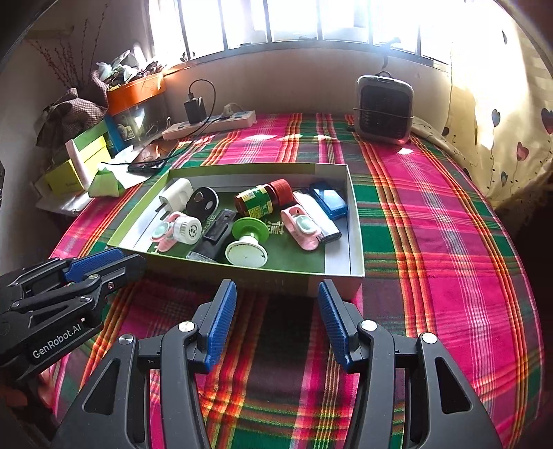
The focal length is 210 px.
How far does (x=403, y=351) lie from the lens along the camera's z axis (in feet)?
0.205

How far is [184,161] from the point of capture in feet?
1.152

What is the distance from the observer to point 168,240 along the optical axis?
0.200 metres

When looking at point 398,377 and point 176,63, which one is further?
point 176,63

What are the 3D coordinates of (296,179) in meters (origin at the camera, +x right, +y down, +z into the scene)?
(0.026, -0.063, 0.249)

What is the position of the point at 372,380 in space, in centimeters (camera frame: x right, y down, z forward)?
(3.0, 4.6, 4.9)

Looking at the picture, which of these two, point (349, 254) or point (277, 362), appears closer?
point (277, 362)

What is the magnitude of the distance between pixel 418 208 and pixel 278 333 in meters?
0.217

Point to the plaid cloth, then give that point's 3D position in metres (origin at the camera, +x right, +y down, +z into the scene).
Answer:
(432, 242), at (0.168, 0.011, 0.182)

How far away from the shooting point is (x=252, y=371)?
0.124 metres

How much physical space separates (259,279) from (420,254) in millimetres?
157

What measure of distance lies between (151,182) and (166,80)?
1.649ft

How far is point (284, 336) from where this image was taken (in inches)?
5.58

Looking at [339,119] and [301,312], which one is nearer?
[301,312]

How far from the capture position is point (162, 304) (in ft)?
0.543

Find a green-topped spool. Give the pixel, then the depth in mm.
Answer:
[247, 242], 167 mm

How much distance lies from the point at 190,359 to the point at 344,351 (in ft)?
0.189

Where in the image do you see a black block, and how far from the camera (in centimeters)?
(216, 235), 18.6 centimeters

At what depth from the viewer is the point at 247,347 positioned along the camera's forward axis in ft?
0.449

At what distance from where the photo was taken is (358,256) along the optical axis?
0.498 feet

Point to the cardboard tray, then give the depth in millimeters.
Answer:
(354, 221), 176 millimeters

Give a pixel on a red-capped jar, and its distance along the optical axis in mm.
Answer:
(264, 199), 208 mm
